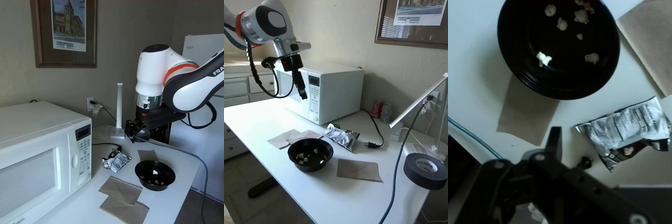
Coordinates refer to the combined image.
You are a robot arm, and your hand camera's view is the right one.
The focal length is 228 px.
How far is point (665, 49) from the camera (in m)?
0.365
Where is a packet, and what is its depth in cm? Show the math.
Position in the image: (628, 126)
Endpoints: (594, 147), (669, 120)
Size in pixels = sqrt((669 - 594)^2 + (147 - 120)^2) = 80 px
Real size ≈ 15.0 cm
Distance = focal length * real size / size in pixels = 228 * 15.0 / 80 = 42.8 cm
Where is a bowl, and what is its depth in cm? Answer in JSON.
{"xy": [563, 46], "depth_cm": 38.6}
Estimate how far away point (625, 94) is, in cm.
42.6
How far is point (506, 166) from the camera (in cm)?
10.7
